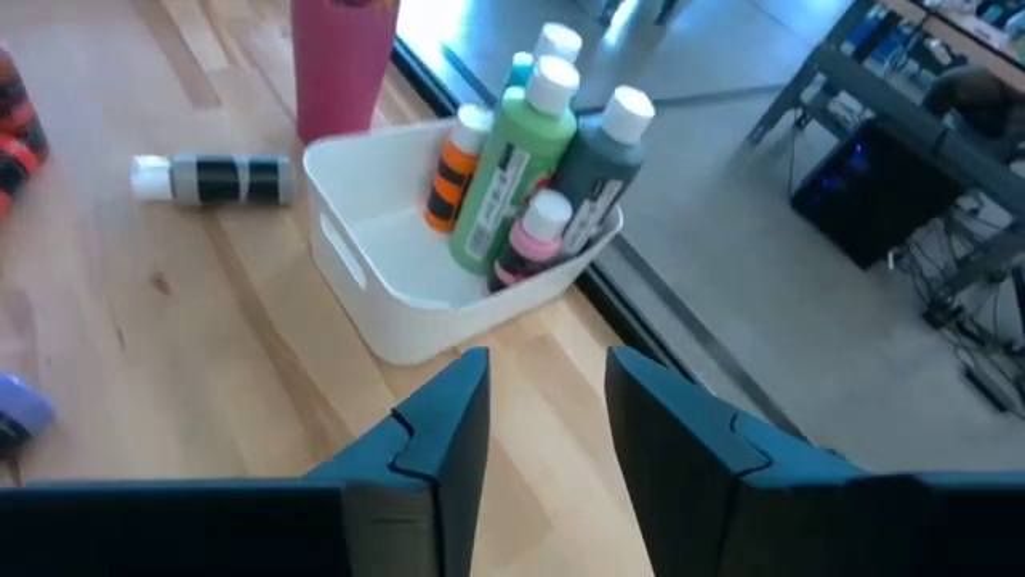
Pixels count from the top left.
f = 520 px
**Question:** Suppose a hand passes sideways just in front of the lens, blocking the pink bottle located at (343, 29) earlier than the green bottle located at (535, 122). From which side, right or left, did it enter? Return JSON.
**Answer:** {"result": "left"}

**Question:** If a crop mistakenly cut the pink bottle located at (343, 29) out of the photo, which half was removed, left or right? Return JSON.
**Answer:** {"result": "left"}

